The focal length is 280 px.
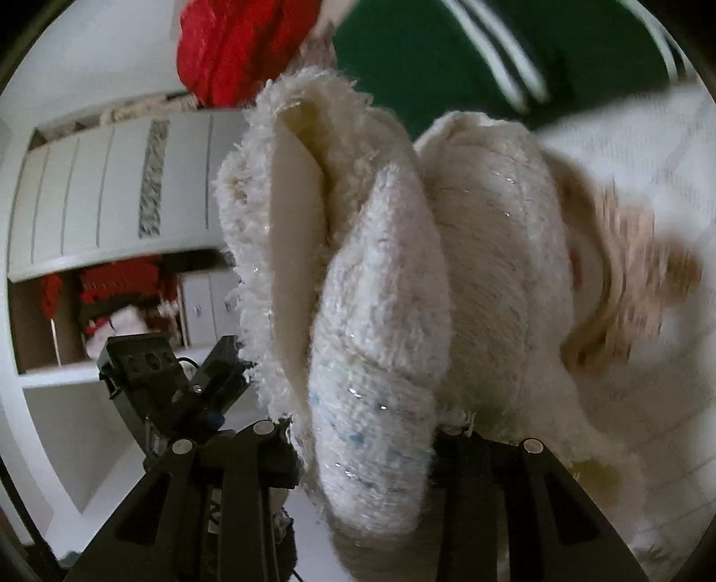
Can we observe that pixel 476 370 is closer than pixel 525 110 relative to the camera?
Yes

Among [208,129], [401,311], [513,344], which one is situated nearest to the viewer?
[401,311]

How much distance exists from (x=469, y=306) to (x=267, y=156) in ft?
0.271

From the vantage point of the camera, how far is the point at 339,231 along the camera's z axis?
0.252 ft

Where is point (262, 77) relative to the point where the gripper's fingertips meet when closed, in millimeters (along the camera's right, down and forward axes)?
(-354, -892, 604)

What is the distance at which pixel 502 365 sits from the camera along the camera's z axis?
0.093m

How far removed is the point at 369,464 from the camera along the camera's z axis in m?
0.060

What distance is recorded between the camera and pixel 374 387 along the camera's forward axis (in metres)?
0.060

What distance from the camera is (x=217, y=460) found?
0.067 m

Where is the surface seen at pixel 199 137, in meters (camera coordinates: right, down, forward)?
(-0.962, -1.035, 1.273)

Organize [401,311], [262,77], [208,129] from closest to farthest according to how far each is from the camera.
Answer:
1. [401,311]
2. [262,77]
3. [208,129]

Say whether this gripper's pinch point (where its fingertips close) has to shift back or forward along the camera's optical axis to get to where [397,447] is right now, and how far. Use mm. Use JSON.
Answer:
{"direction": "back", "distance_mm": 69}

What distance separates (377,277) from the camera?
6.1cm

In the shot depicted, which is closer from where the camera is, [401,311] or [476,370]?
[401,311]

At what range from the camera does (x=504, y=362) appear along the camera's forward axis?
93 millimetres

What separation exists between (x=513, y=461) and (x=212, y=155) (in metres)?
1.812

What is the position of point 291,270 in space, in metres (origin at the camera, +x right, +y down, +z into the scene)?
(-0.018, -0.010, 0.075)

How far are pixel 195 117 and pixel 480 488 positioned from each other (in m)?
1.999

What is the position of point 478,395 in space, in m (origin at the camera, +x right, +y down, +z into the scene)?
(0.047, 0.035, 0.095)

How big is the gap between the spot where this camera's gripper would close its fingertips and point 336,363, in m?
0.069

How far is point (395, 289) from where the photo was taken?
60 millimetres

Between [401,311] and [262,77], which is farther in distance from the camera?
[262,77]

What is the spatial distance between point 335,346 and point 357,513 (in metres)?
0.051

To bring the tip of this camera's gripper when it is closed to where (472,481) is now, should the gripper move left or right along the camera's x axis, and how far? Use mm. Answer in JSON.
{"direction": "right", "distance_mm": 29}

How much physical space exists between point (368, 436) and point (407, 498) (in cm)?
2.5

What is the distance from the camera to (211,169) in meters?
1.334
